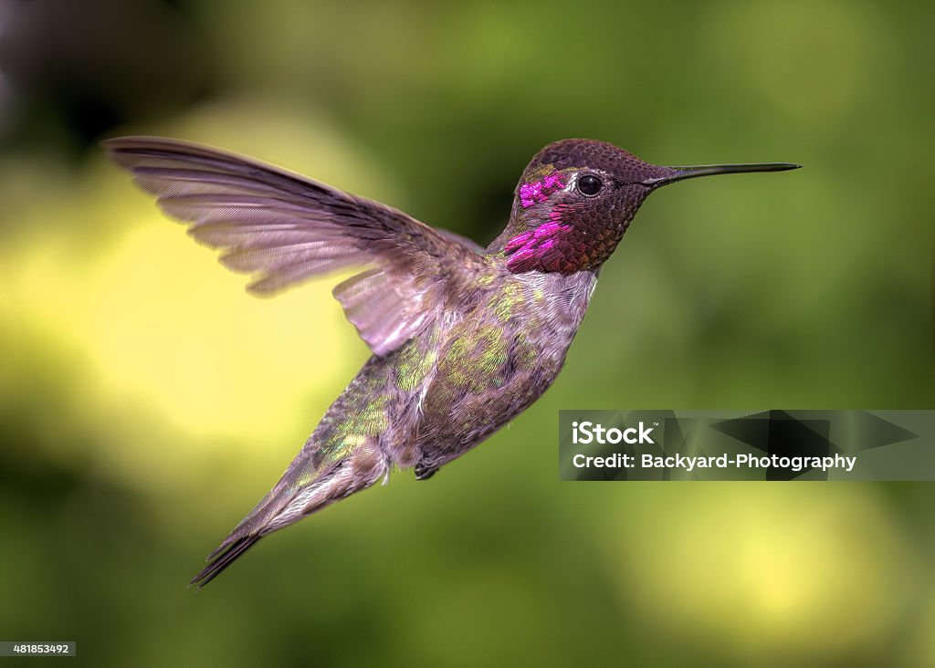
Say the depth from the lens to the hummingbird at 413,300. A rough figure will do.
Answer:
18 cm.
